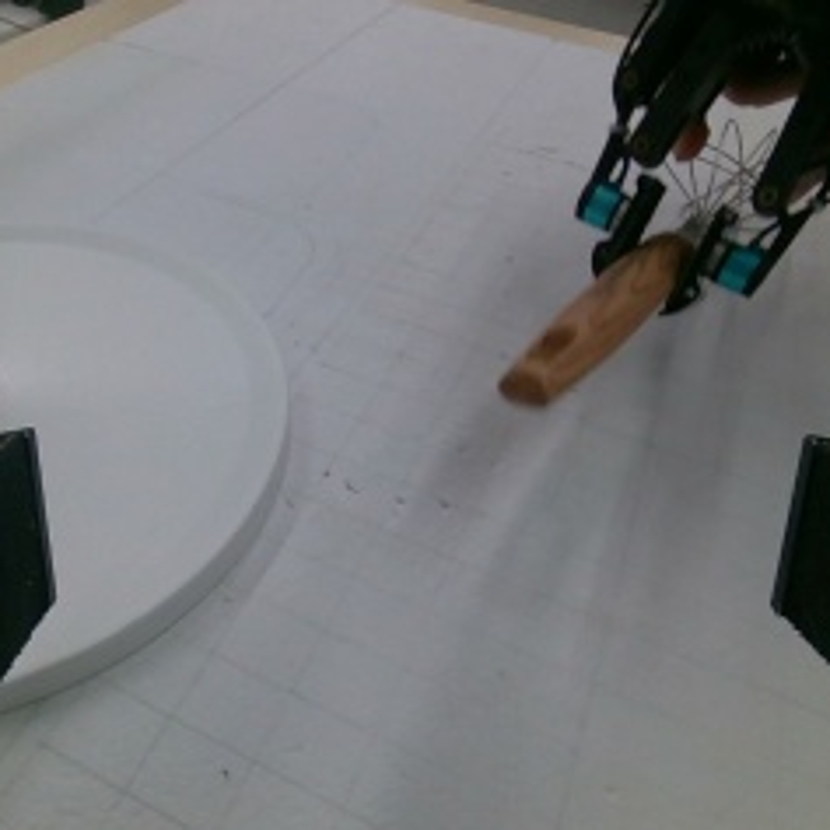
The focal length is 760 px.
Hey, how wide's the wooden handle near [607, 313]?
0.021 m

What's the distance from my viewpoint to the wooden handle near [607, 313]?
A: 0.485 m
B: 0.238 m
B

